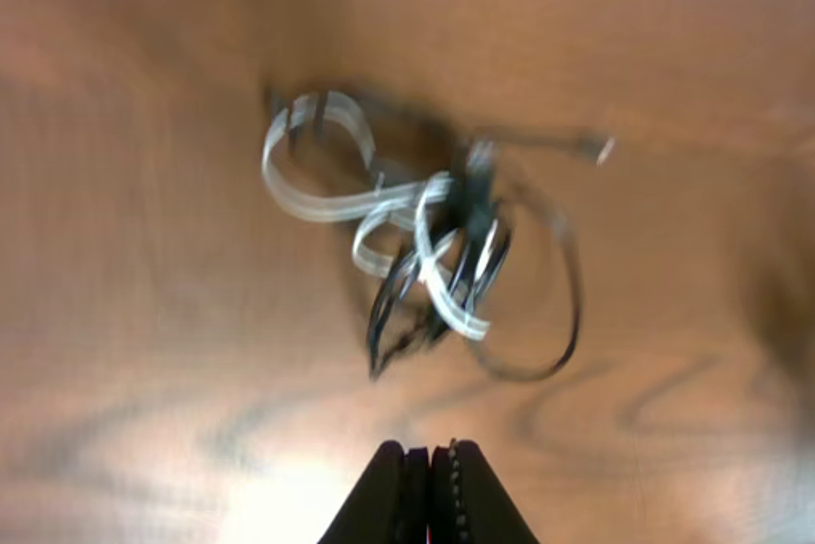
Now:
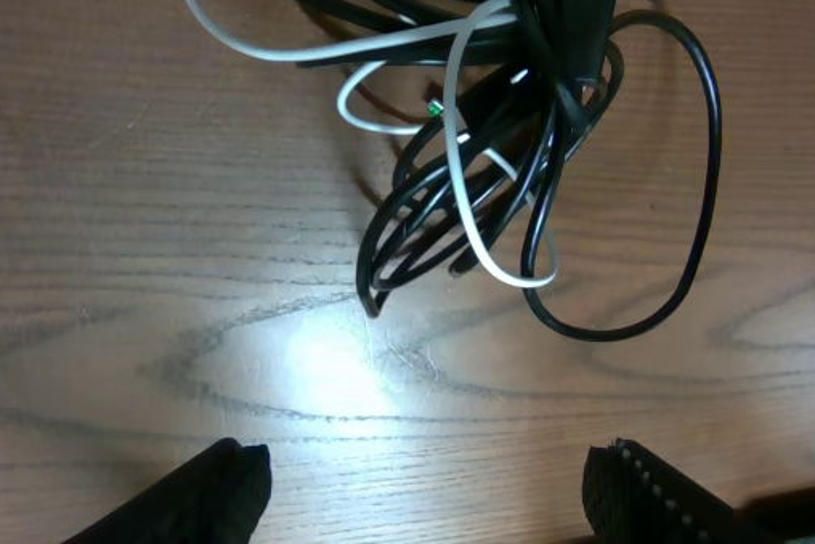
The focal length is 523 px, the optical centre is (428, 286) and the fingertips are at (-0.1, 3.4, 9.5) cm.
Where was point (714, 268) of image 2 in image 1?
[605, 365]
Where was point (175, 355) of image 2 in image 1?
[224, 431]
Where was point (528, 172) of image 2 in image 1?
[462, 264]
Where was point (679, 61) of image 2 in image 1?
[549, 236]
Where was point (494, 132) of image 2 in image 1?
[443, 243]
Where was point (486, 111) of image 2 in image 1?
[438, 237]
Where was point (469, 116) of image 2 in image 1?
[430, 237]
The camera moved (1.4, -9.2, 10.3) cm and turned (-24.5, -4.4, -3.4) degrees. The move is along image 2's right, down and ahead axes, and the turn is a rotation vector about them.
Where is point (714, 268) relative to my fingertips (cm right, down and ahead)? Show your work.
Same point in image 1: (605, 365)
Lens distortion: small
Without the rotation = (605, 365) rotated by (24.5, 4.4, 3.4) degrees = (658, 148)
Shift in y = 148 - 268 = -120 px
Pixels from centre = 148 - 286 = -138 px
Depth = (focal length × move down - pixels from centre × move ahead) / shift = (523 × (-9.2) - (-138) × 10.3) / (-120) = (-4811.6 - (-1421.4)) / (-120) = -3390.2 / (-120) = 28.3 cm
Right of the camera = (x - centre x) × depth / focal length = (714 - 428) × 28.3 / 523 = 15.5 cm
Down from the camera = (y - centre y) × depth / focal length = (268 - 286) × 28.3 / 523 = -1.0 cm
Offset = (right, down, depth) - fingertips = (15.5, -1.0, 28.3) - (-0.1, 3.4, 9.5) = (15.6, -4.4, 18.8) cm
Is that point where the fingertips would close? no
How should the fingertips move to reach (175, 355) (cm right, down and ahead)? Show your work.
Same point in image 1: (224, 431)
Lens distortion: small
Without the rotation = (224, 431) rotated by (24.5, 4.4, 3.4) degrees = (272, 192)
Shift in y = 192 - 355 = -163 px
Pixels from centre = 192 - 286 = -94 px
Depth = (focal length × move down - pixels from centre × move ahead) / shift = (523 × (-9.2) - (-94) × 10.3) / (-163) = (-4811.6 - (-968.2)) / (-163) = -3843.4 / (-163) = 23.6 cm
Right of the camera = (x - centre x) × depth / focal length = (175 - 428) × 23.6 / 523 = -11.4 cm
Down from the camera = (y - centre y) × depth / focal length = (355 - 286) × 23.6 / 523 = 3.1 cm
Offset = (right, down, depth) - fingertips = (-11.4, 3.1, 23.6) - (-0.1, 3.4, 9.5) = (-11.3, -0.3, 14.1) cm
Is that point where the fingertips would close? no
